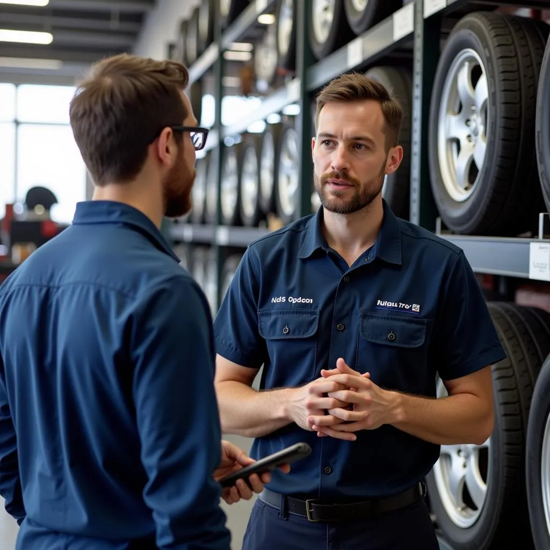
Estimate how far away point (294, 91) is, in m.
4.15
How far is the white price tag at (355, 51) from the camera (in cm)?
321.3
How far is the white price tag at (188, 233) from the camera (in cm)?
753.5
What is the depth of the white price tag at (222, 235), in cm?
595.3
